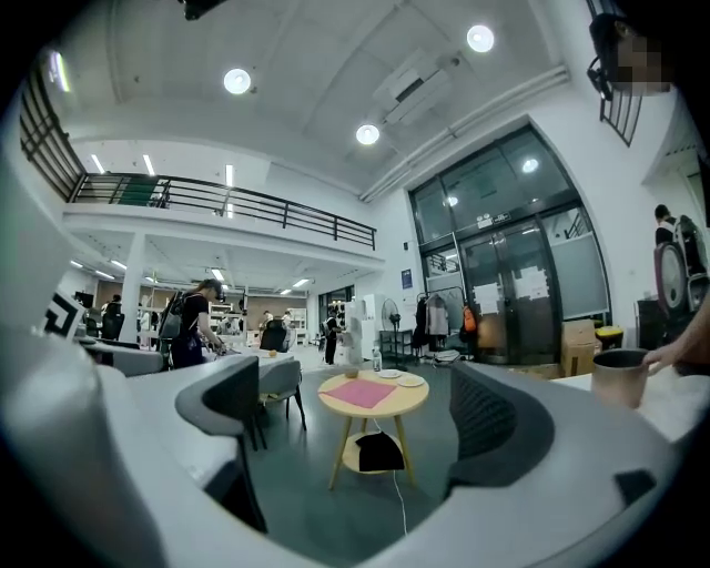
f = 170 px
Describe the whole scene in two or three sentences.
A fisheye view shows a large, bright indoor space with a high ceiling, a railed upper level and tall glass doors. A round wooden table with a pink cloth or mat and some dishes stands in the middle, with grey seats around it. Several people are standing or working in the background, and a hand touches a cup at the right.

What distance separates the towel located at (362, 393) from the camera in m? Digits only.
0.76

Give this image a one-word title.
Workspace

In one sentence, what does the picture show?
It shows a wide-angle view of a busy indoor work area, with a small round table and grey seating in front and people at work behind.

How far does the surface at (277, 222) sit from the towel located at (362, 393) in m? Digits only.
3.56

